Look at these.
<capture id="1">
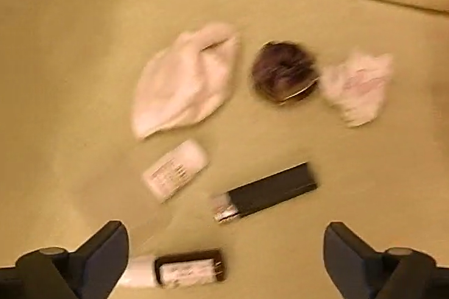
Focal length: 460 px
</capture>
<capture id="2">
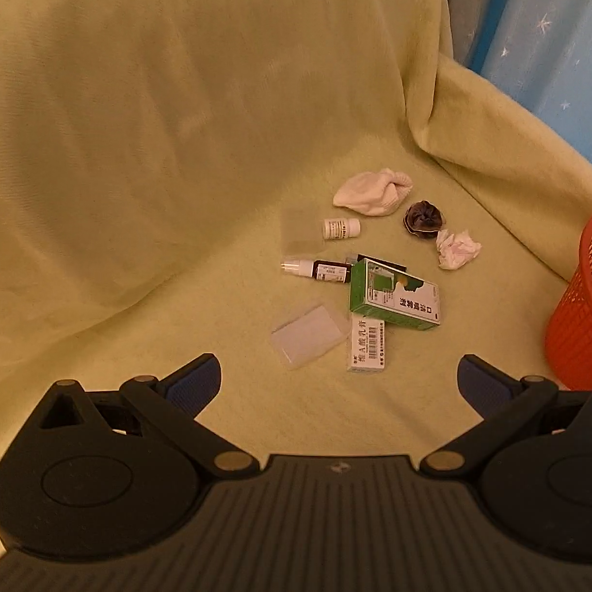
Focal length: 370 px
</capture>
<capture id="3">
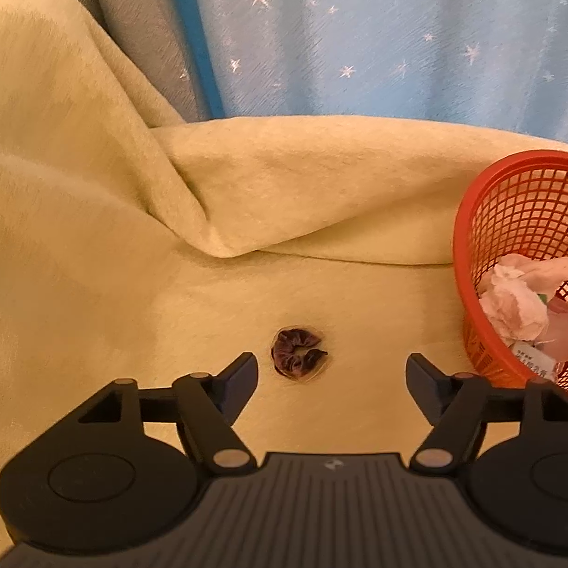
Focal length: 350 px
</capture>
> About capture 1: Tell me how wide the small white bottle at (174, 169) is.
I'd say 3 cm.
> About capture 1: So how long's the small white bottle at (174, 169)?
It measures roughly 5 cm.
